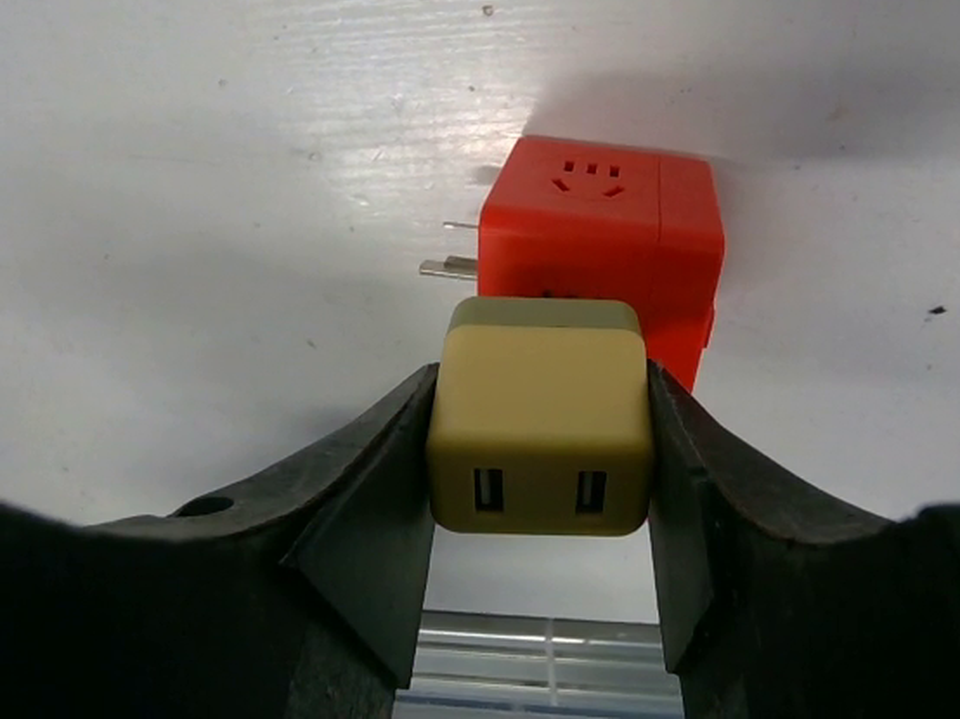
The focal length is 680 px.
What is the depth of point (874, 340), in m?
0.234
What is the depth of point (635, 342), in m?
0.139
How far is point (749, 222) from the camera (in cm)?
21.6
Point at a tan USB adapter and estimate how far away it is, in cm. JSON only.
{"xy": [541, 423], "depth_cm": 12.1}
